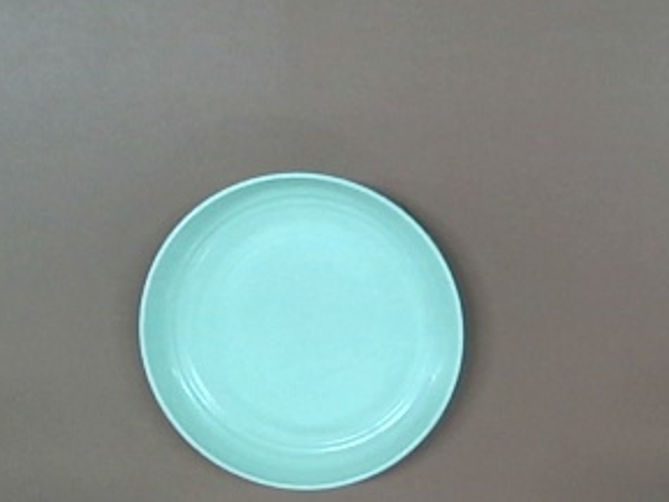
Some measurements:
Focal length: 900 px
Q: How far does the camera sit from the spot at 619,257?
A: Approx. 54.7 centimetres
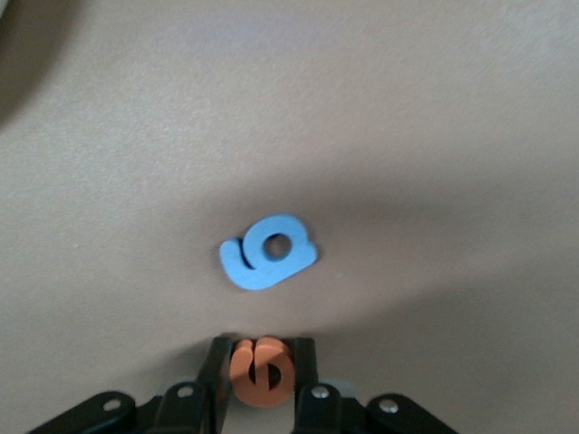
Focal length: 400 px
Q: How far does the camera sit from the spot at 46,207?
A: Approx. 15.4 centimetres
